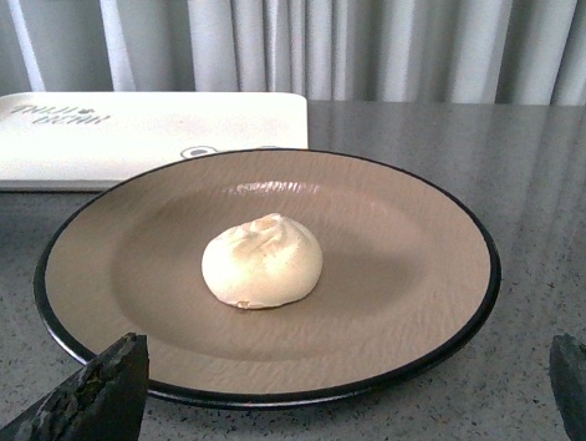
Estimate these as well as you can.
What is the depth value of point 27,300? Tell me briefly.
I'd estimate 11.1 in.
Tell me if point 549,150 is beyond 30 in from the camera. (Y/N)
N
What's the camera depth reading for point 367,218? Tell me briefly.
Maybe 12.0 in.
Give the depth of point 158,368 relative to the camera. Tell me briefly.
Looks like 7.1 in.
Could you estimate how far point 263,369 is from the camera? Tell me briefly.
Point 263,369 sits about 7.1 in away.
